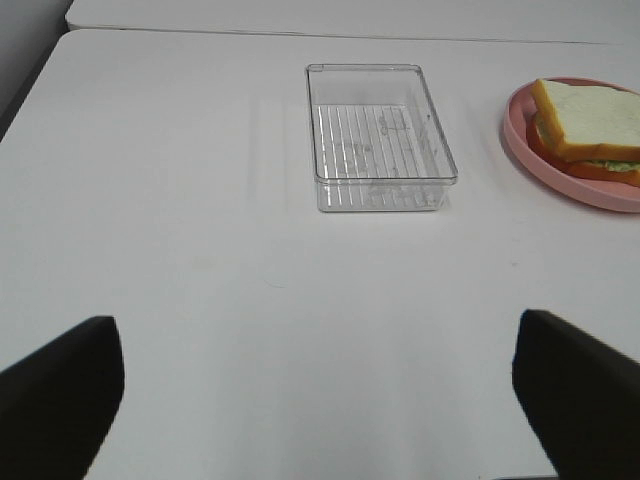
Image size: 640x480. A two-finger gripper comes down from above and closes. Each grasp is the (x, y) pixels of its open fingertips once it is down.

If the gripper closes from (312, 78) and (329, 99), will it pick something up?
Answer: Yes

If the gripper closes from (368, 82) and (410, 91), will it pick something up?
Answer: No

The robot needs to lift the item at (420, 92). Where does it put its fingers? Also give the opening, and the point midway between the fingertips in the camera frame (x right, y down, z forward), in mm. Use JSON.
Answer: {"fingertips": [[407, 142], [450, 141]], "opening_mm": 47, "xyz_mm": [117, -80, 522]}

